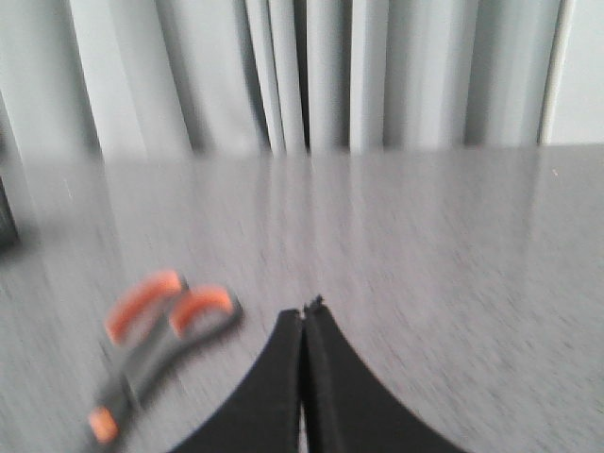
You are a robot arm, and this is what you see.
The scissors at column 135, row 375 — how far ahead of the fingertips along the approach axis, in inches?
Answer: 3.9
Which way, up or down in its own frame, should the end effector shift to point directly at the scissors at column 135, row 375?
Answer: down
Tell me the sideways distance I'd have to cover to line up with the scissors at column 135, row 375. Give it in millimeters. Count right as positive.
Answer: -87
